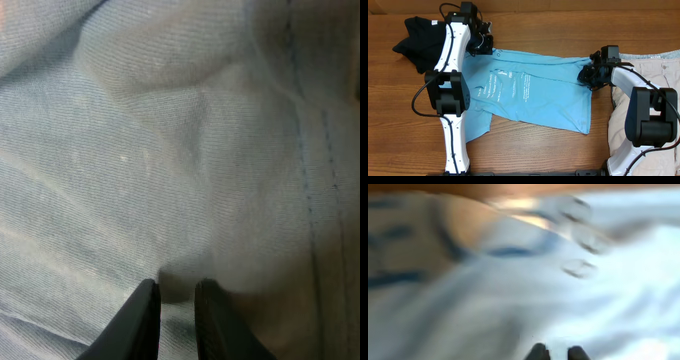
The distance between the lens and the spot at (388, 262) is 135 mm.
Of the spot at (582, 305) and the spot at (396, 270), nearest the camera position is the spot at (396, 270).
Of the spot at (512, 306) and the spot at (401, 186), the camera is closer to the spot at (401, 186).
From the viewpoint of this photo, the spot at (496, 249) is 141 mm away.
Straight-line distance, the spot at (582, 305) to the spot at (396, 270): 105 mm.
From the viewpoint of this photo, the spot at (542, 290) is 153 mm away.
